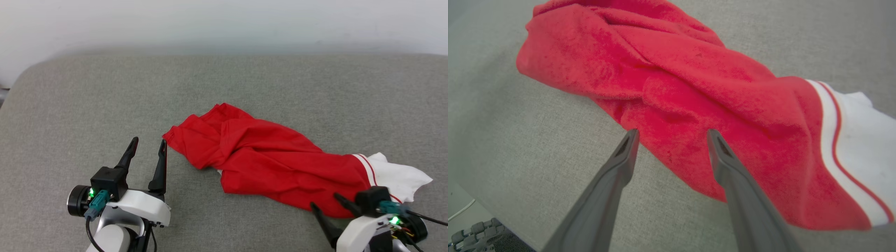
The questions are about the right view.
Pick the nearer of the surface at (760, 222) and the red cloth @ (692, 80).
The surface at (760, 222)

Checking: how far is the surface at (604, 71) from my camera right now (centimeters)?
About 14.7 cm

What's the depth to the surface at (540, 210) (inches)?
About 6.4 in

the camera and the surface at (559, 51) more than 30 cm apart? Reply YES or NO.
NO

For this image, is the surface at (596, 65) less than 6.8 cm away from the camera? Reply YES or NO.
NO

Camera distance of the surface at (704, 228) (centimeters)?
About 13.3 cm

